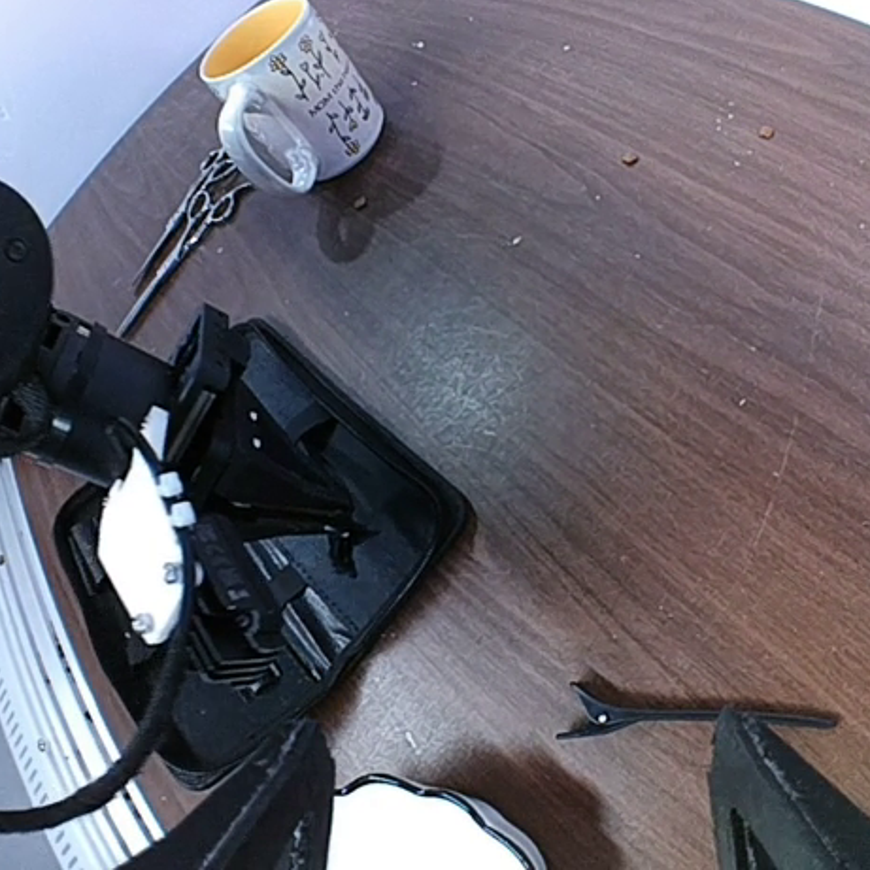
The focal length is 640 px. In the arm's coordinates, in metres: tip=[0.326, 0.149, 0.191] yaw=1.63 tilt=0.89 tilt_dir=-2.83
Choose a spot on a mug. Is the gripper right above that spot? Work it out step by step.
Mug: pixel (293, 80)
Going straight down, the gripper lands at: (645, 711)
Gap right in the picture ≈ -0.167 m
Gap up in the picture ≈ 0.354 m
Picture right, in the arm's axes = (cos(yaw), sin(yaw)) = (cos(1.63), sin(1.63)) = (-0.059, 0.998)
Picture up, in the arm's axes = (-sin(yaw), cos(yaw)) = (-0.998, -0.059)
Move = gap right × picture right + gap up × picture up = -0.167 × (-0.059, 0.998) + 0.354 × (-0.998, -0.059) = (-0.343, -0.188) m
Goal = tip + move = (0.326, 0.149) + (-0.343, -0.188) = (-0.017, -0.039) m
Distance to move = √((-0.343)² + (-0.188)²) = 0.391 m
Lined up (within 0.02 m)? 0.391 ≥ 0.02, so no
